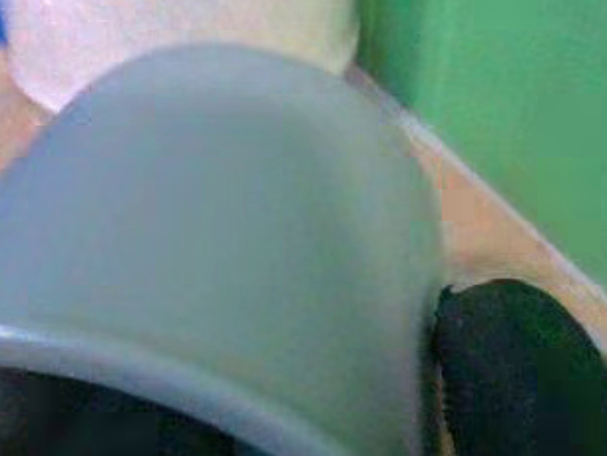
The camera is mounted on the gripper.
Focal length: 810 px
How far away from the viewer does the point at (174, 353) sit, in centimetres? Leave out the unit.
6.2
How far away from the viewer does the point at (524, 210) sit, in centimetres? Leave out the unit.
20.3
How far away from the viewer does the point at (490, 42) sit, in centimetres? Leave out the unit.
19.3
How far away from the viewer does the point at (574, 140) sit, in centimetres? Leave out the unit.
17.7
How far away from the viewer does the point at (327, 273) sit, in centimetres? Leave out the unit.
8.0
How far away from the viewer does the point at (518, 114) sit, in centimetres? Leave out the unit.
19.2
